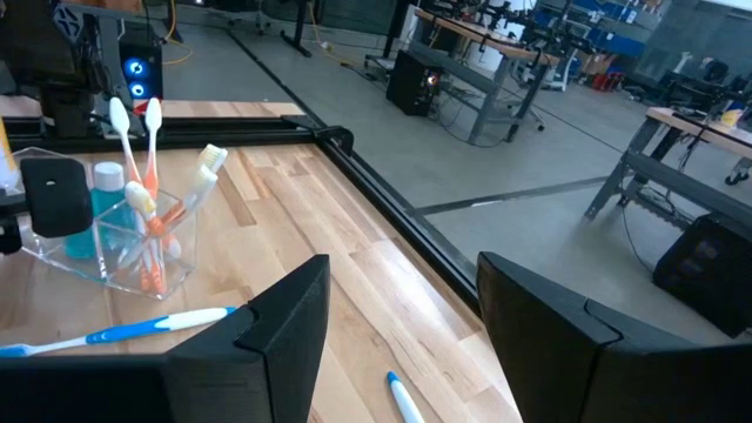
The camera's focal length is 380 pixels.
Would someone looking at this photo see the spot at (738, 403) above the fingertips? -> No
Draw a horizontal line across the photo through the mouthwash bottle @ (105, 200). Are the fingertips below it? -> Yes
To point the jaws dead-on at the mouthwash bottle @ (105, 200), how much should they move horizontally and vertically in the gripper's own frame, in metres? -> Left 0.257 m; down 0.060 m
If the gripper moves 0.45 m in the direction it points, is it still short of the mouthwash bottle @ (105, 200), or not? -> No
